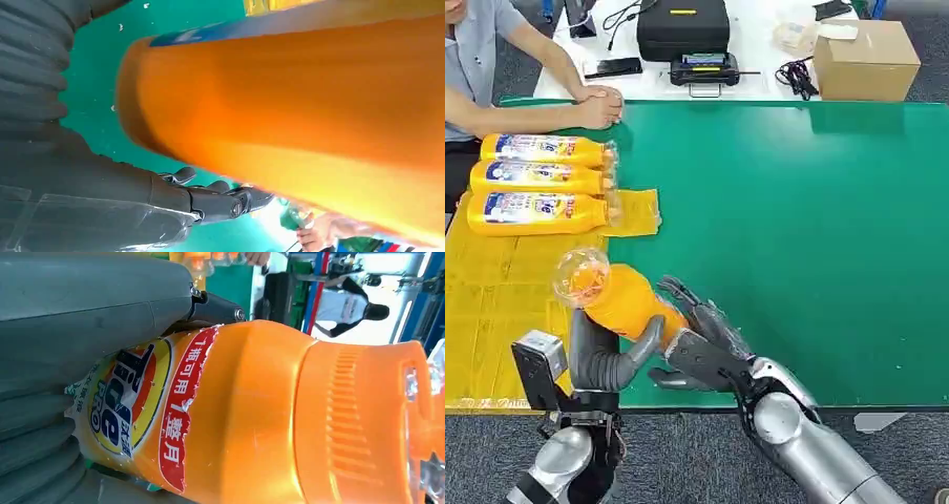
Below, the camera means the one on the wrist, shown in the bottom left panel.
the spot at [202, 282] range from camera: 19.4 inches
